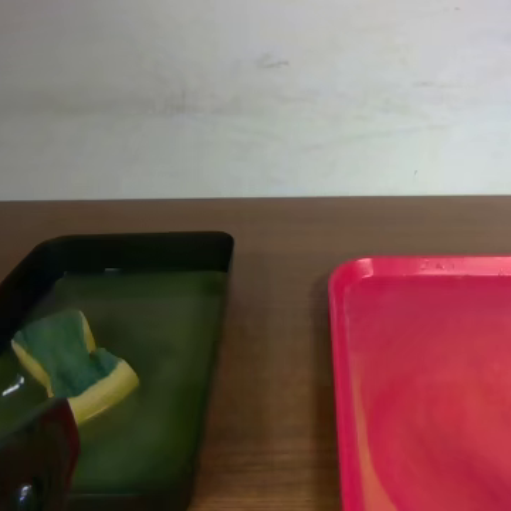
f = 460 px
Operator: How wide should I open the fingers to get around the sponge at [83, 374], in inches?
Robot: 1.7 inches
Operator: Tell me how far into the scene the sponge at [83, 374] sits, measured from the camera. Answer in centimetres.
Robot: 30.3 centimetres
